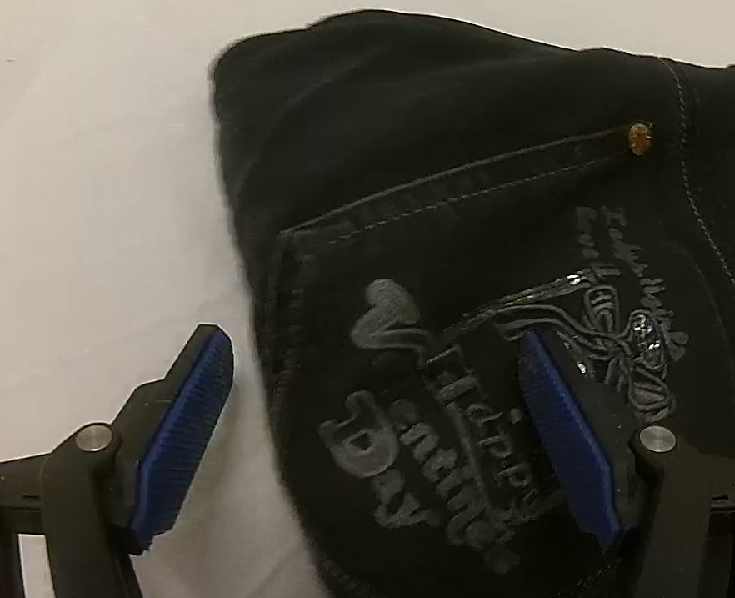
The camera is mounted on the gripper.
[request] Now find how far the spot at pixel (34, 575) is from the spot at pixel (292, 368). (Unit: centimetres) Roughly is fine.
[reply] 9 cm or so.
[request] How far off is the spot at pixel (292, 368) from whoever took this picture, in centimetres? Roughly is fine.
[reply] The spot at pixel (292, 368) sits about 11 cm away.
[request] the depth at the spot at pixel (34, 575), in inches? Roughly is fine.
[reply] About 4 in from the camera.
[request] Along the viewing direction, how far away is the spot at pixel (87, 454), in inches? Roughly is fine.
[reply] I'd say 3 in.
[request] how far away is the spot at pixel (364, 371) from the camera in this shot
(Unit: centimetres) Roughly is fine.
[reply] 11 cm from the camera.
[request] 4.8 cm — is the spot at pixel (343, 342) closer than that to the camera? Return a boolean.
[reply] false
